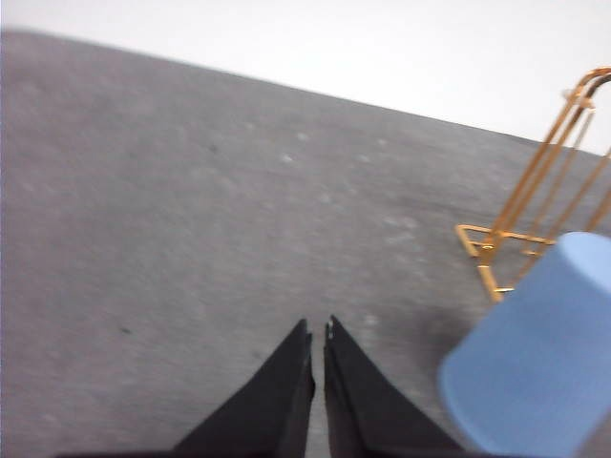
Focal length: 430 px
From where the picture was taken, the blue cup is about 211 mm away.
